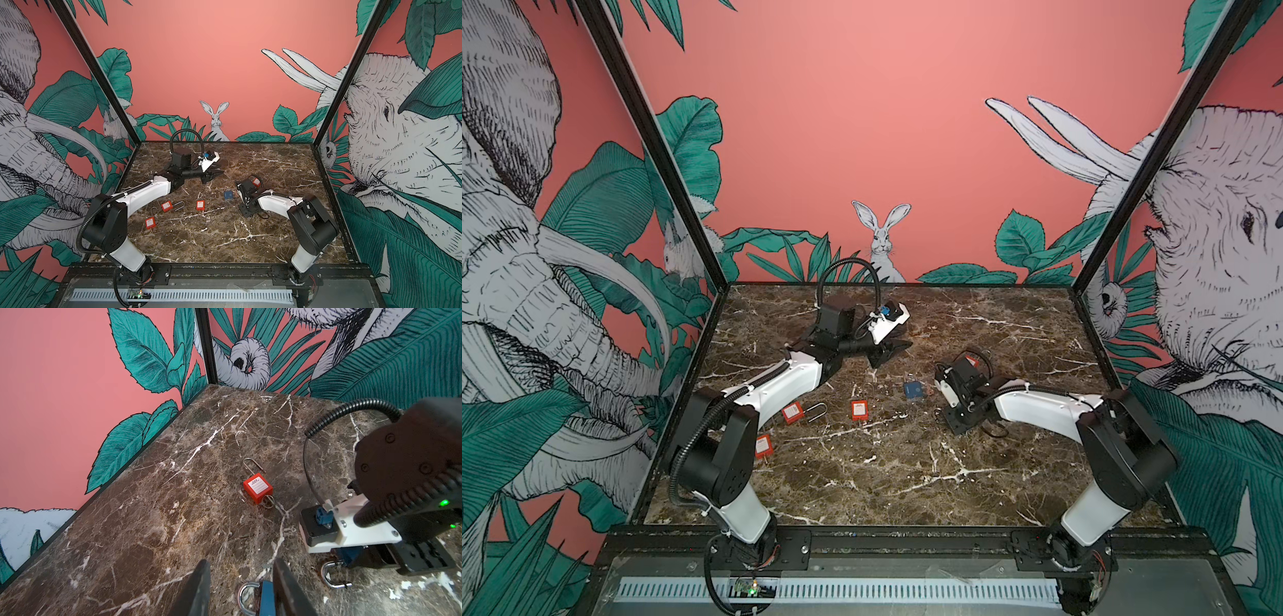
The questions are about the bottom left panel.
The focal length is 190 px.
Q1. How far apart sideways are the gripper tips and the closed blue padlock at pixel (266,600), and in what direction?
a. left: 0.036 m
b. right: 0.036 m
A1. b

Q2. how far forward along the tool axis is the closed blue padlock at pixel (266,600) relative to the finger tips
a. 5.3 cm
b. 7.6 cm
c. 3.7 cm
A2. b

